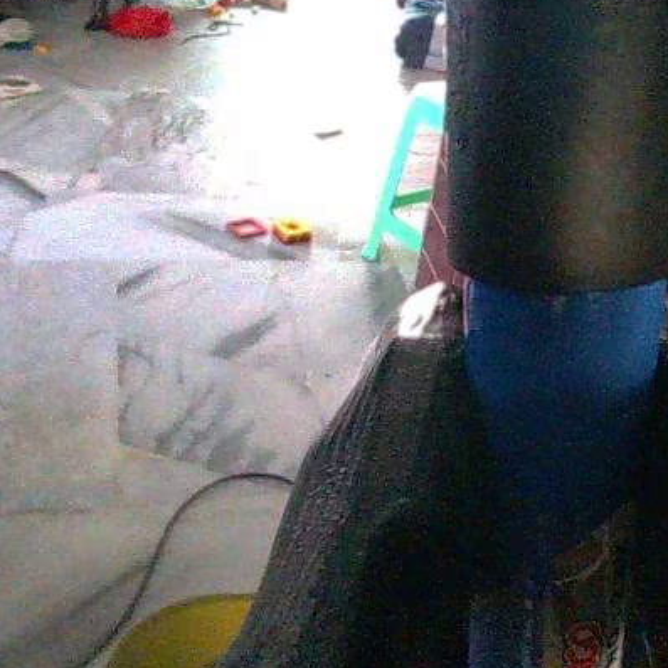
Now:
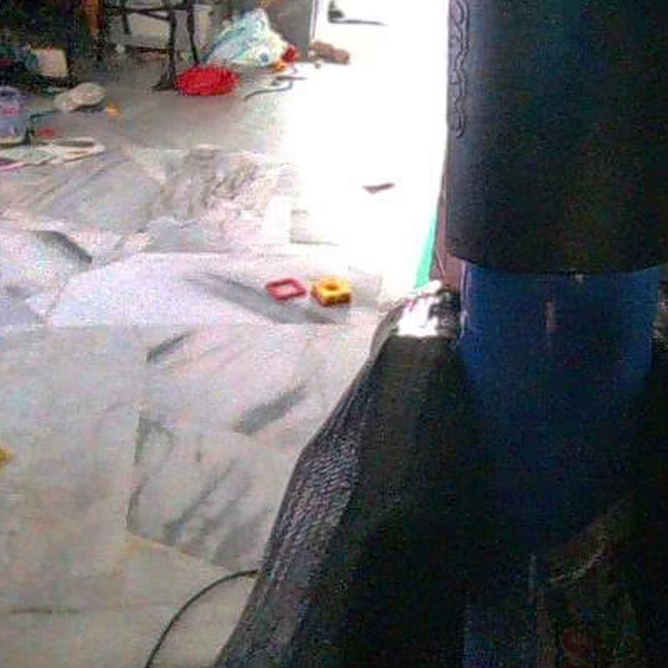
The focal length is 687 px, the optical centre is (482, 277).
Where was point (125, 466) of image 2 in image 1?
[110, 387]
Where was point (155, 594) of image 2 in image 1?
[155, 495]
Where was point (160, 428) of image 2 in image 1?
[139, 353]
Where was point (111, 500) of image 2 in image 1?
[101, 417]
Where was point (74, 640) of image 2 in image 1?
[85, 534]
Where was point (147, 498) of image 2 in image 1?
[135, 415]
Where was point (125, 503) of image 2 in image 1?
[114, 419]
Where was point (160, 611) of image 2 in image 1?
[162, 509]
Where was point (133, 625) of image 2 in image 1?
[138, 520]
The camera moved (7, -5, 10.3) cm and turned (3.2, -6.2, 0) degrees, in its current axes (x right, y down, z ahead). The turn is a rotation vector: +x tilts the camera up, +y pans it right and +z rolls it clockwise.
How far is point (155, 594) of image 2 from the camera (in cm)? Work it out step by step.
Same point in image 1: (155, 495)
Lens distortion: small
Without the rotation = (155, 495) rotated by (-3.2, 6.2, 0) degrees = (237, 527)
Parallax in x = 237 - 155 = 82 px
Pixels from centre = 237 - 482 = -245 px
Depth = (focal length * move right - pixels from centre * move ahead) / parallax = (687 * 7 - (-245) * 10.3) / 82 = (4809 - (-2523.5)) / 82 = 7332.5 / 82 = 89.4 cm
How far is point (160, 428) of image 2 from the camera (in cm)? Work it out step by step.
Same point in image 1: (139, 353)
Lens distortion: small
Without the rotation = (139, 353) rotated by (-3.2, 6.2, 0) degrees = (225, 388)
Parallax in x = 225 - 160 = 65 px
Pixels from centre = 225 - 482 = -257 px
Depth = (focal length * move right - pixels from centre * move ahead) / parallax = (687 * 7 - (-257) * 10.3) / 65 = (4809 - (-2647.1)) / 65 = 7456.1 / 65 = 114.7 cm
